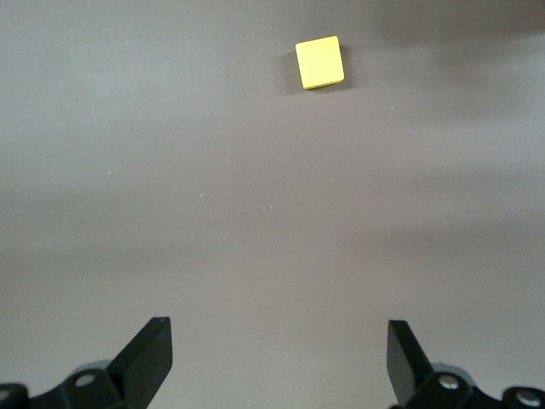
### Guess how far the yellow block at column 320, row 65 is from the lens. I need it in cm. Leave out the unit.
42.6

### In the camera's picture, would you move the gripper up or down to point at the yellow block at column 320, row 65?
up

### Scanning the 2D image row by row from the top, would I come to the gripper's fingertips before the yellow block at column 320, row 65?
no

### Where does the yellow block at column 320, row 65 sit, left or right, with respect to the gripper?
right

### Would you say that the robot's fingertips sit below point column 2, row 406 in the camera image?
no

